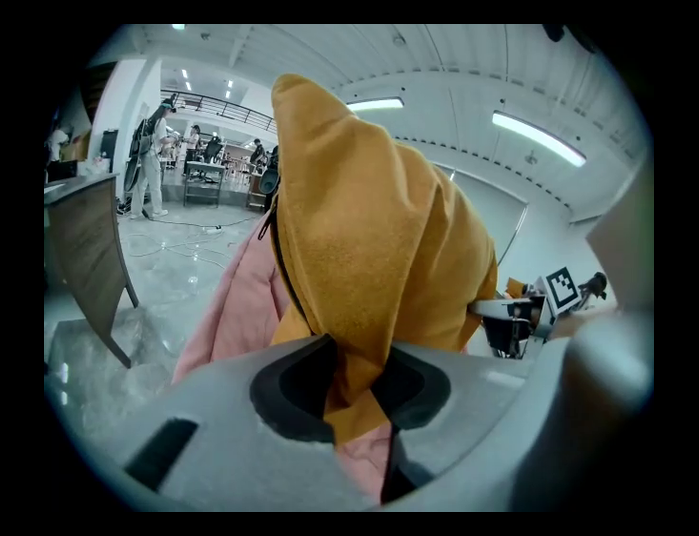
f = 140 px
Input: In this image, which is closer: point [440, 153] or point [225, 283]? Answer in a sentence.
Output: Point [225, 283] is the nearer one.
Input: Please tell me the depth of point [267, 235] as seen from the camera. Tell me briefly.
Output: Roughly 0.9 feet.
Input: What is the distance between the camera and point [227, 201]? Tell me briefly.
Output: Depth: 8.1 feet.
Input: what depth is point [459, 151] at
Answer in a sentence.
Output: I'd say 7.4 feet.
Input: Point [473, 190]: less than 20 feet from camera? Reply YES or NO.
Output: YES
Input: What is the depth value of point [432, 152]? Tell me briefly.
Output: 8.7 feet from the camera.
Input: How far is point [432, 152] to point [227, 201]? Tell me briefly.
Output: About 16.0 feet, straight-line.
